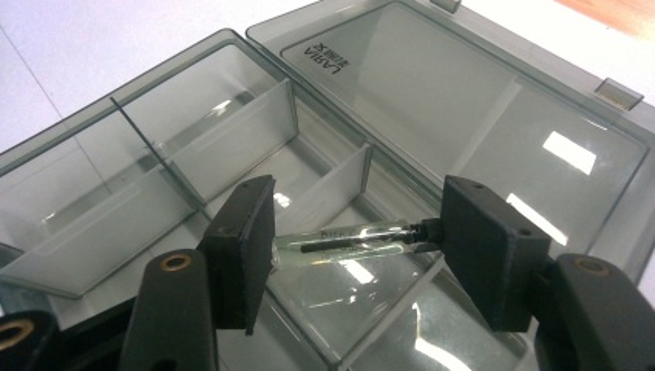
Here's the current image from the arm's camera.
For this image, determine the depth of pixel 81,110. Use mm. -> 144 mm
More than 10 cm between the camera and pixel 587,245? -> Yes
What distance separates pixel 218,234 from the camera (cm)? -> 6.6 cm
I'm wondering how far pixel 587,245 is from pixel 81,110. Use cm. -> 23.5 cm
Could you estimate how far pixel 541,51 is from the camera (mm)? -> 213 mm
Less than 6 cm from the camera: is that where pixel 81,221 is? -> No
